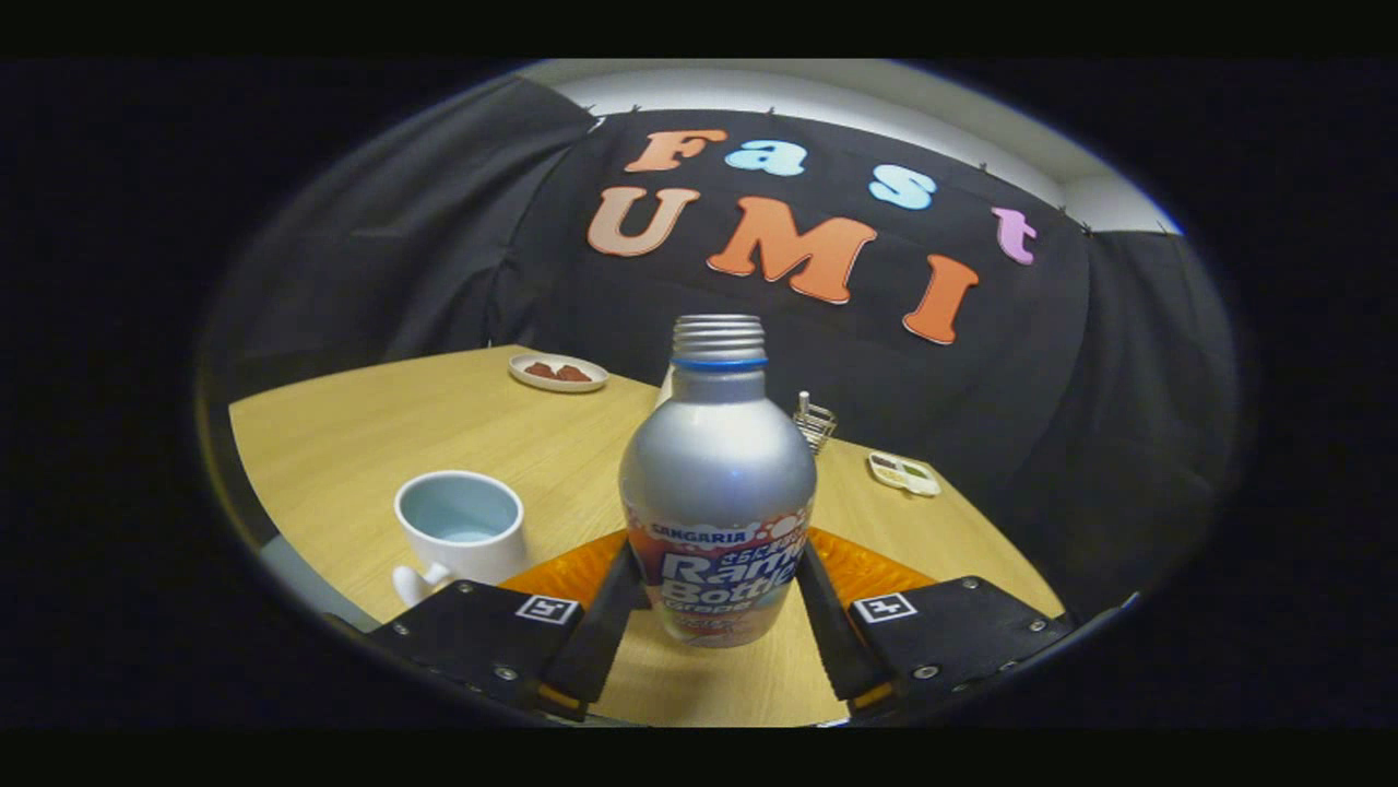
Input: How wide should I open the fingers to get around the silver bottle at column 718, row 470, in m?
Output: 0.062m
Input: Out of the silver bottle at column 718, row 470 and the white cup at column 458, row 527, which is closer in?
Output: the silver bottle
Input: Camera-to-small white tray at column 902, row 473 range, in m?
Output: 0.661m
